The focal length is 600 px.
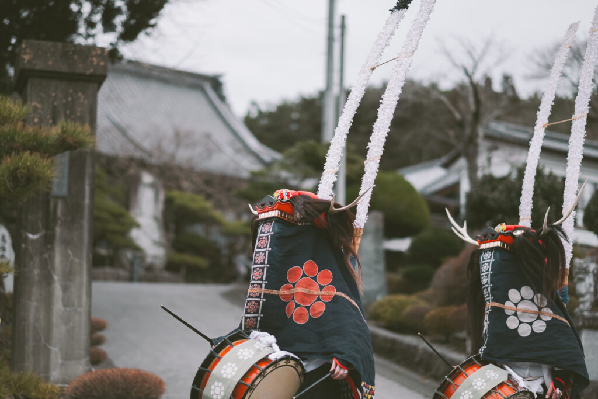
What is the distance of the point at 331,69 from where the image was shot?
37.2ft

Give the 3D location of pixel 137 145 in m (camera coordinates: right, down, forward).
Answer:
(-5.00, -1.66, 18.55)

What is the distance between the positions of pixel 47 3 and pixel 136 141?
11.6 meters

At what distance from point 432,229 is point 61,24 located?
331 inches

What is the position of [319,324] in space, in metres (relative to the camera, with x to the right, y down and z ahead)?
(0.12, 0.71, 3.40)

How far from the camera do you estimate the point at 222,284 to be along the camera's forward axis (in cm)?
1831

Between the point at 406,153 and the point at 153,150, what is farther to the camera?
the point at 406,153

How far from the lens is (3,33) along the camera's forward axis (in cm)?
780

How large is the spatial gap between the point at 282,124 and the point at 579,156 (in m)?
25.2

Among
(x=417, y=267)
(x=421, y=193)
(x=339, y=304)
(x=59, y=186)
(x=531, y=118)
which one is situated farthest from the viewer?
(x=421, y=193)

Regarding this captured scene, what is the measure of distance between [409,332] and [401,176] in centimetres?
578

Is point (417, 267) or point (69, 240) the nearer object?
point (69, 240)

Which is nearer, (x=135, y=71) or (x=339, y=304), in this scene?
(x=339, y=304)

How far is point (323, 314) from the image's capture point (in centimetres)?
342

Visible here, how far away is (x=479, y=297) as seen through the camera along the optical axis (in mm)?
4531

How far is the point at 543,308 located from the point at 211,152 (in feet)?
55.9

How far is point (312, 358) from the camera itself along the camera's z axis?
3.38m

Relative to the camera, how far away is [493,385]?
3768 mm

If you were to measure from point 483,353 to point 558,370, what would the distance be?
1.55 feet

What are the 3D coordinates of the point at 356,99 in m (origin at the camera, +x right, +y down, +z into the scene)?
(0.39, -0.68, 4.10)

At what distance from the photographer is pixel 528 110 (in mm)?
17109

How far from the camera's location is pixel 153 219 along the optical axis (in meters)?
17.7

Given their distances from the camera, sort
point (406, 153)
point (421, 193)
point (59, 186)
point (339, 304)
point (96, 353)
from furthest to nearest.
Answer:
point (406, 153) → point (421, 193) → point (96, 353) → point (59, 186) → point (339, 304)
